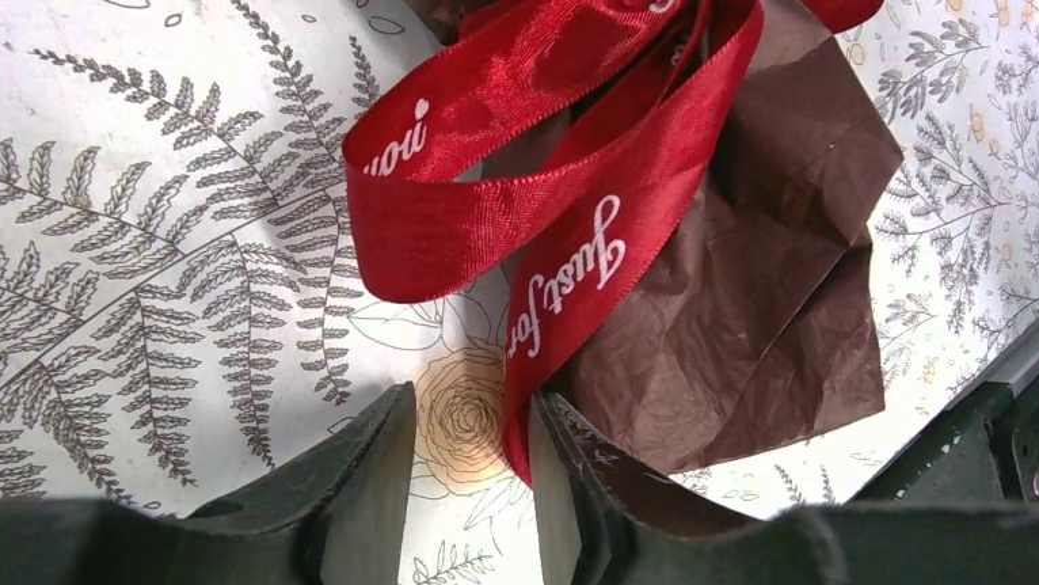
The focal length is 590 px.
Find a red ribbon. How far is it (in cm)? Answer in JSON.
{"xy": [590, 213], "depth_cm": 12.9}
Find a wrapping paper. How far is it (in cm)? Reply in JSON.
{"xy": [128, 365], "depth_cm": 12.7}
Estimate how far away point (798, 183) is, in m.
0.16
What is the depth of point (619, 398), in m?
0.14
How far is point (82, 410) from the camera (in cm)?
12.3
